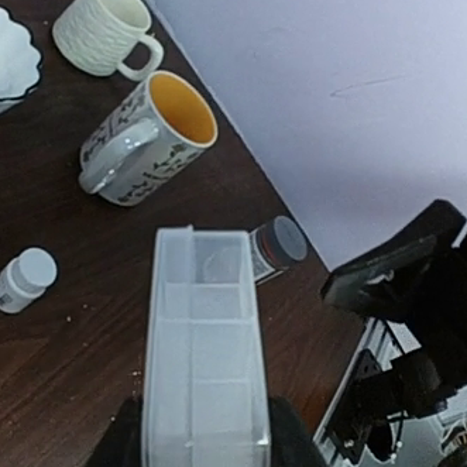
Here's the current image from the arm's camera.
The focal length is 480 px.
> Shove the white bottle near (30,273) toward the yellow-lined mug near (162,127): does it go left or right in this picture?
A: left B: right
B
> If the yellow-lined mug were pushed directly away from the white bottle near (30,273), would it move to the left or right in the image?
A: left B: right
B
